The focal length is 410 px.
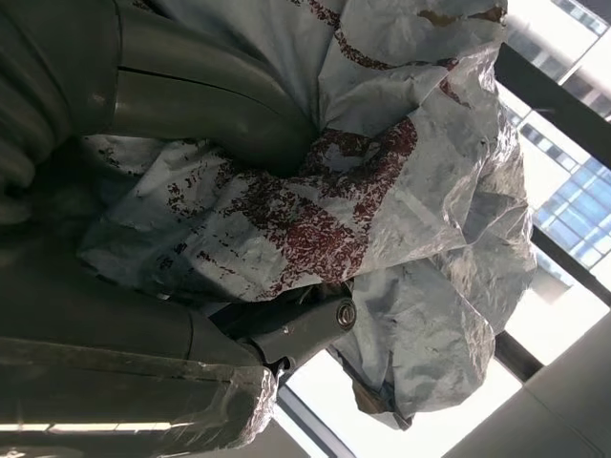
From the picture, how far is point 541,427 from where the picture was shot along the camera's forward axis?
2228 millimetres

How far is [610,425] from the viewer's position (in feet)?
7.187

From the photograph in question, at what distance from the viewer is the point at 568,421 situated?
2.223 metres

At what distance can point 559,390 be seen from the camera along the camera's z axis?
2266mm
